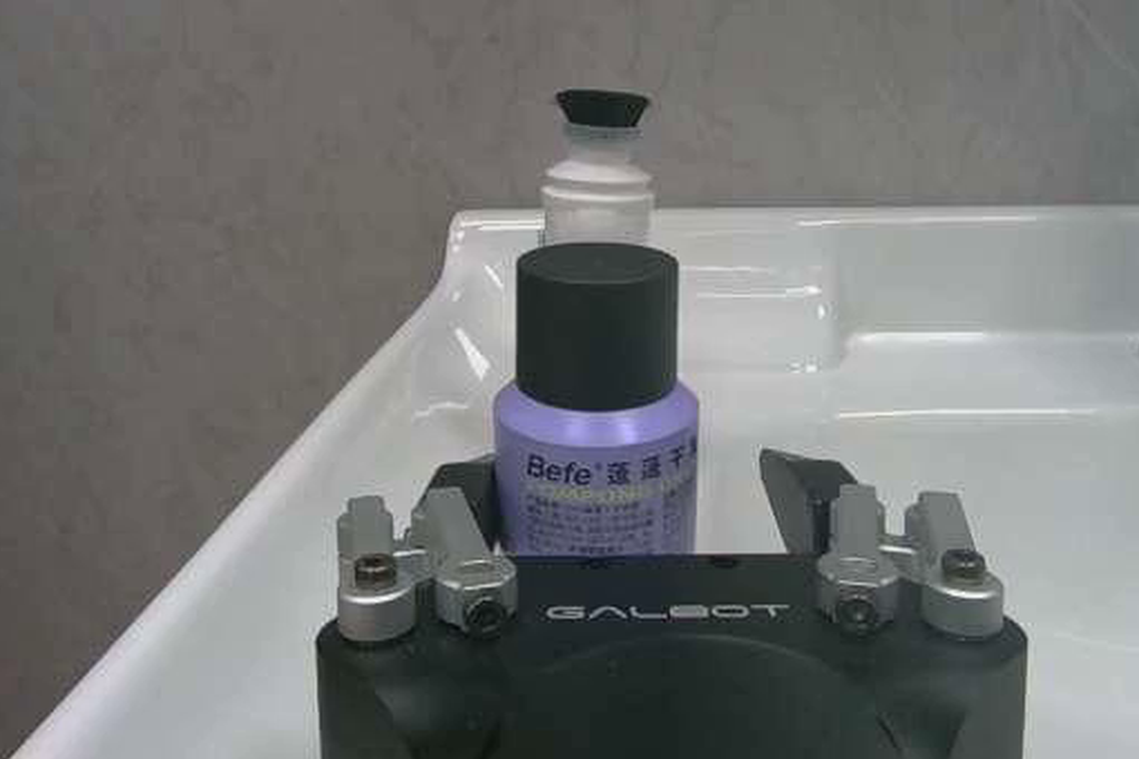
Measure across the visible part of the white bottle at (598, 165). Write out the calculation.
Physical size ≈ 3.1 cm
Edges: (547, 167), (636, 165)
Size in the image = sqrt((636 - 547)^2 + (167 - 165)^2) = 89 px
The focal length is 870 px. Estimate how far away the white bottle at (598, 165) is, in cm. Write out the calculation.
Depth = focal length * physical size / size in the image = 870 * 3.1 / 89 = 30.3 cm
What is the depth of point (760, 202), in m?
0.504
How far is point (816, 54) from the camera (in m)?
0.480
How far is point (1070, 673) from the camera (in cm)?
37.8
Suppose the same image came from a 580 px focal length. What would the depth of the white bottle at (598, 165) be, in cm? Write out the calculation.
Depth = focal length * physical size / size in the image = 580 * 3.1 / 89 = 20.2 cm
